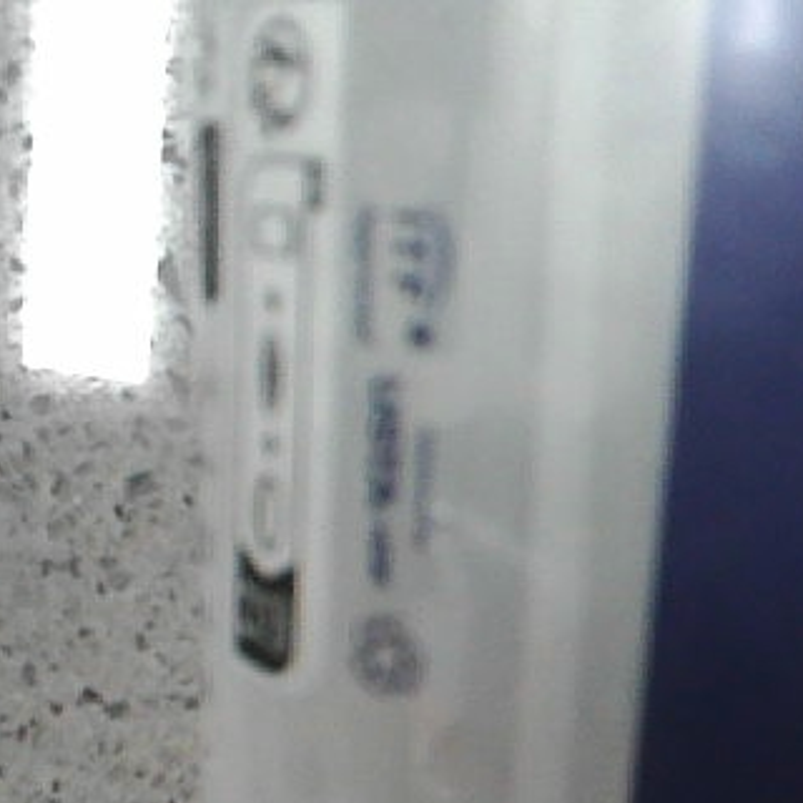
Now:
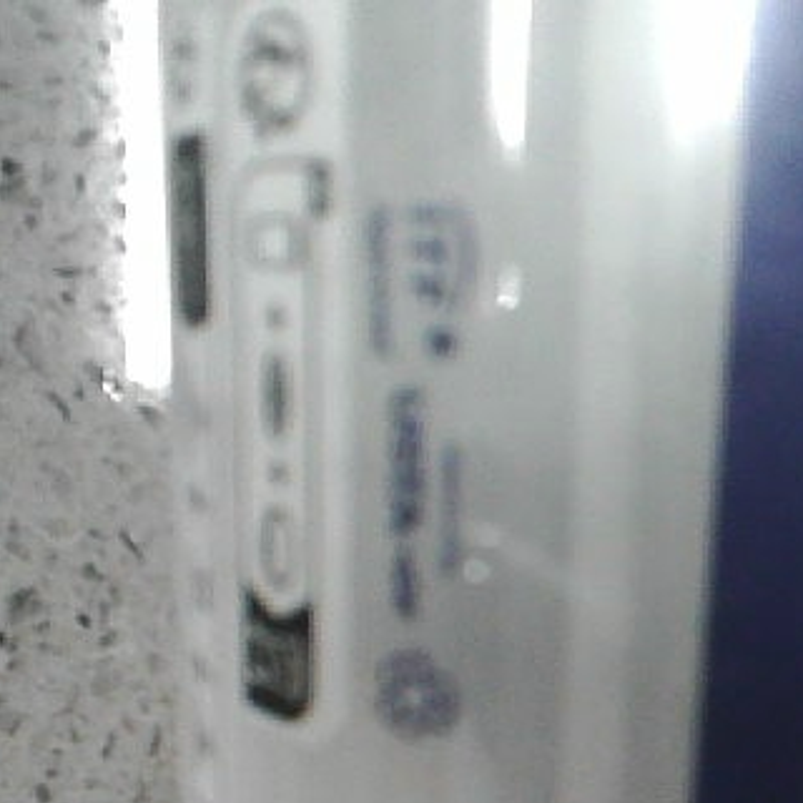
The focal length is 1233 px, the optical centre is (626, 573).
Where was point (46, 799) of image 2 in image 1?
[146, 645]
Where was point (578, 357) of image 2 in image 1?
moved
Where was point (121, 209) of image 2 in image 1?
hidden
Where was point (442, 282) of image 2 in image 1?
moved
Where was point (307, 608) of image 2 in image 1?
moved
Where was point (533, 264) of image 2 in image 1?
moved
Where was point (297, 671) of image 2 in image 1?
moved
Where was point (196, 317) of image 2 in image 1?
moved
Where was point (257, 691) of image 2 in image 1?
moved
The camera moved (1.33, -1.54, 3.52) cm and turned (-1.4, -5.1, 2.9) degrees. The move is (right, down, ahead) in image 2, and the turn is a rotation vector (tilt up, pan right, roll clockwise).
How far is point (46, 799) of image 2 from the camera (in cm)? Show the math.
In image 1: (146, 645)
Lens distortion: small
Without the rotation = (146, 645) rotated by (1.4, 5.1, -2.9) degrees = (272, 634)
Shift in x = 272 - 46 = 226 px
Pixels from centre = 272 - 626 = -354 px
Depth = (focal length × move right - pixels from centre × move ahead) / shift = (1233 × 1.33 - (-354) × 3.52) / 226 = (1639.89 - (-1246.08)) / 226 = 2885.97 / 226 = 12.8 cm
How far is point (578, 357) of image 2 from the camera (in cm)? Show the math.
In image 1: it moved, so can't triangulate
Depth by eye ≈ 5.7 cm
